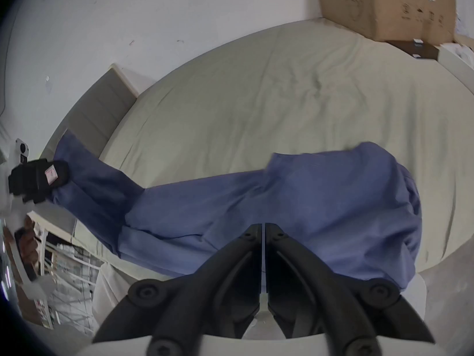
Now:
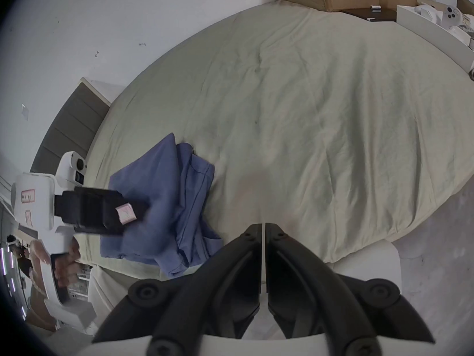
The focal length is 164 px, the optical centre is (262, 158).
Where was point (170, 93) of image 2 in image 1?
[215, 99]
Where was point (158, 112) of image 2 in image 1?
[200, 116]
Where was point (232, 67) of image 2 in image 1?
[288, 86]
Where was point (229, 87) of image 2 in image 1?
[288, 107]
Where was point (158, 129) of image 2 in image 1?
[202, 136]
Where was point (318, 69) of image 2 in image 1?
[377, 106]
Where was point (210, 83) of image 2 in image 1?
[264, 98]
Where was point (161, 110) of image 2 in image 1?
[205, 116]
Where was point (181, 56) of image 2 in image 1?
[224, 61]
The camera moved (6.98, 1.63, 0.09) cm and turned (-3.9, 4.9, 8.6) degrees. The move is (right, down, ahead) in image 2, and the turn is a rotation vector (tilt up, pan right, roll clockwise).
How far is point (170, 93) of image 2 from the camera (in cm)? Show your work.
Match in image 1: (215, 99)
Lens distortion: too large to triangulate
Depth by eye ≈ 38.6 cm
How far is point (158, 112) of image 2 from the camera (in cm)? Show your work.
Match in image 1: (200, 116)
Lens distortion: too large to triangulate
Depth by eye ≈ 36.0 cm
